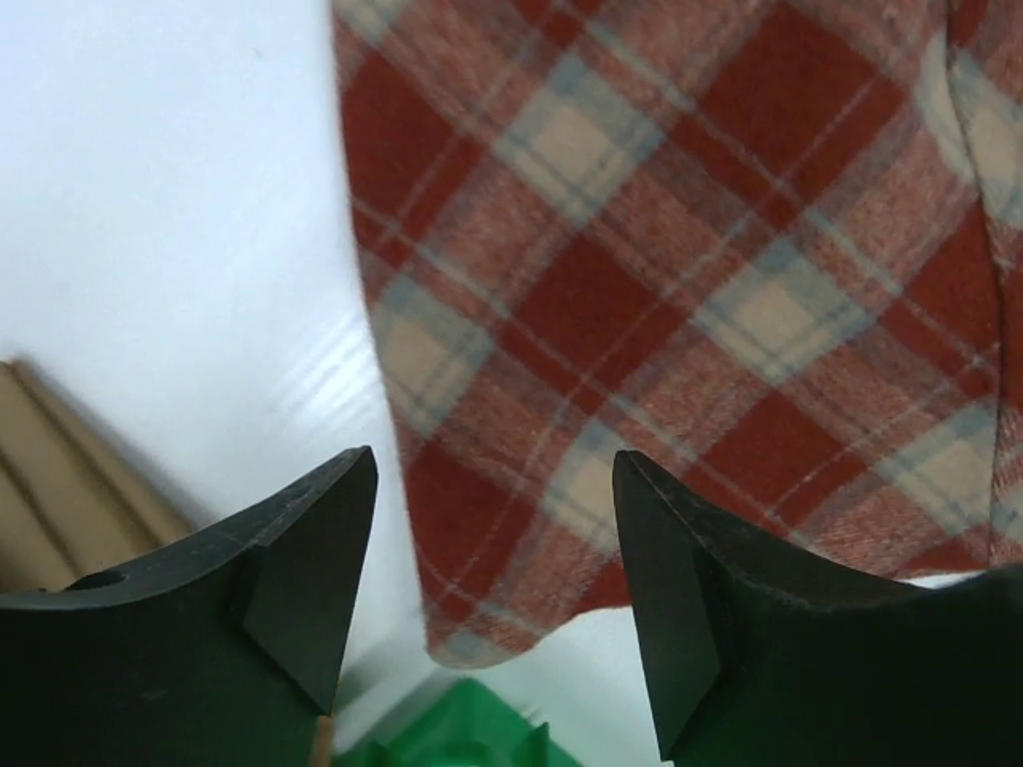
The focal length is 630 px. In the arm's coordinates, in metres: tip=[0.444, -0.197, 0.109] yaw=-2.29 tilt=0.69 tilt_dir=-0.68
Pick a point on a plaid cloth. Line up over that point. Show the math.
Plaid cloth: pixel (708, 235)
Going straight down, the gripper lands at: (507, 389)
Offset right in the image ≈ 0.072 m
Offset up in the image ≈ 0.055 m
Image right, in the arm's axes = (cos(yaw), sin(yaw)) = (cos(-2.29), sin(-2.29)) = (-0.659, -0.752)
Image up, in the arm's axes = (-sin(yaw), cos(yaw)) = (0.752, -0.659)
Move = offset right × image right + offset up × image up = 0.072 × (-0.659, -0.752) + 0.055 × (0.752, -0.659) = (-0.006, -0.090) m
New position = tip + move = (0.444, -0.197) + (-0.006, -0.090) = (0.438, -0.287) m
Distance to move = √((-0.006)² + (-0.090)²) = 0.090 m
Already lined up (within 0.02 m)? 0.090 ≥ 0.02, so no
